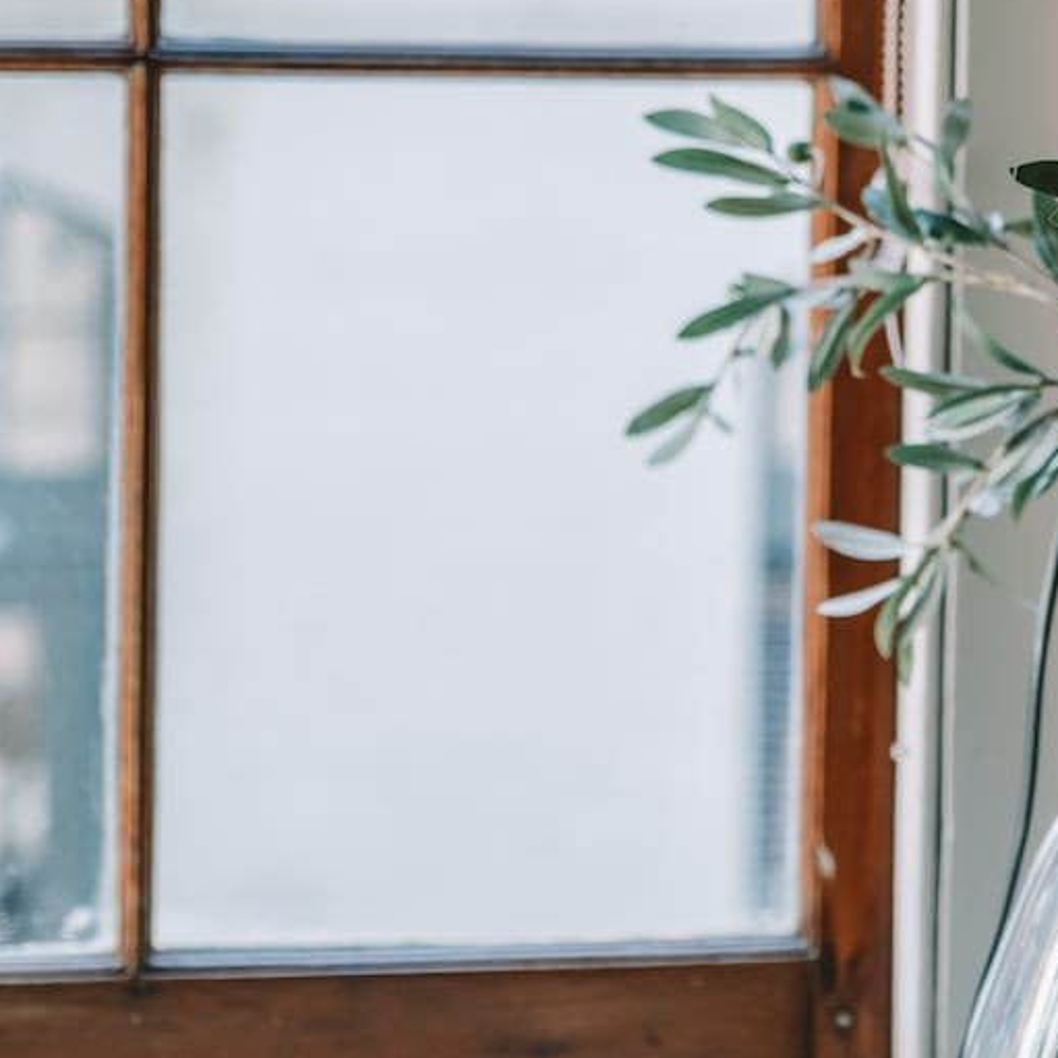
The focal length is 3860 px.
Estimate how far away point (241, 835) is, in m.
1.831
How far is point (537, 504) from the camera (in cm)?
184.5
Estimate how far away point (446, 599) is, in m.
1.839
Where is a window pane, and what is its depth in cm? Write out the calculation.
Pixel: (462, 533)
Opposite edges: (406, 85), (512, 945)
Apparent size = sqrt((512 - 406)^2 + (945 - 85)^2) = 867 px
Real size: about 41.1 cm
Distance from the camera = focal length * real size / apparent size = 3860 * 41.1 / 867 = 183.0 cm
